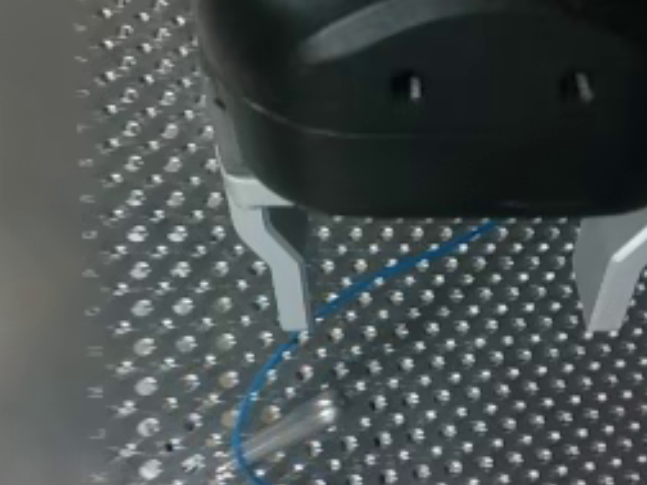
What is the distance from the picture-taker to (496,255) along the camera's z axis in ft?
1.58

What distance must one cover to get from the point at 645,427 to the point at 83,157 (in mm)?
366

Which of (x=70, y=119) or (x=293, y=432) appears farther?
(x=70, y=119)

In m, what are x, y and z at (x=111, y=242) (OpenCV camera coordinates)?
(-0.107, 0.000, 0.409)

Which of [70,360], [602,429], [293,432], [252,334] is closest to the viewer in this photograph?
[293,432]

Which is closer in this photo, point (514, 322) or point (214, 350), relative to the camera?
point (214, 350)

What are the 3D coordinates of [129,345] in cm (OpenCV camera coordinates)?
(-9.5, 5.1, 39.4)

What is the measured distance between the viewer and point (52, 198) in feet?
1.34

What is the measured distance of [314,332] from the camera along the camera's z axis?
1.393 feet

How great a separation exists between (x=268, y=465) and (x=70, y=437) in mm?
94

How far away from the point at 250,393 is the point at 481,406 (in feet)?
0.45

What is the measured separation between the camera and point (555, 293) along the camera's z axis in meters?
0.48

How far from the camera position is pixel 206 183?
1.434 ft

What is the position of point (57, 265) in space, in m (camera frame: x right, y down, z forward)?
(-0.130, 0.012, 0.397)

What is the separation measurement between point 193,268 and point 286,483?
4.79 inches

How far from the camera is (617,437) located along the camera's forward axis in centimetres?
46.2

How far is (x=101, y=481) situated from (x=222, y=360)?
80 millimetres

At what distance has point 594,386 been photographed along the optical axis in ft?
1.54

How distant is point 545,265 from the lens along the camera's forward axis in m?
0.49

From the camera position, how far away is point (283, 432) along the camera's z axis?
0.944 ft

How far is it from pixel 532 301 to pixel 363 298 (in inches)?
4.46

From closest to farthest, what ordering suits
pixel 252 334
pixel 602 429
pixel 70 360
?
pixel 70 360, pixel 252 334, pixel 602 429

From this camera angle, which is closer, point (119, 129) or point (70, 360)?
point (70, 360)
